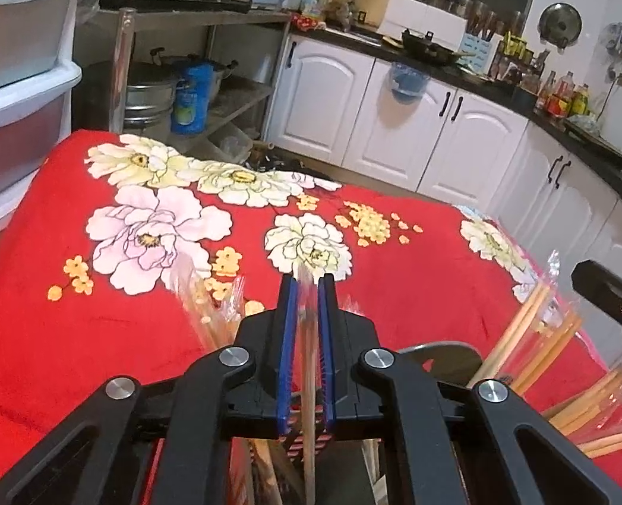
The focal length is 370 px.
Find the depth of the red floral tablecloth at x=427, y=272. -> 46.9 cm
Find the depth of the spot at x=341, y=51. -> 147.8 cm
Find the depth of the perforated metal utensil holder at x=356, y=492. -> 16.6 cm
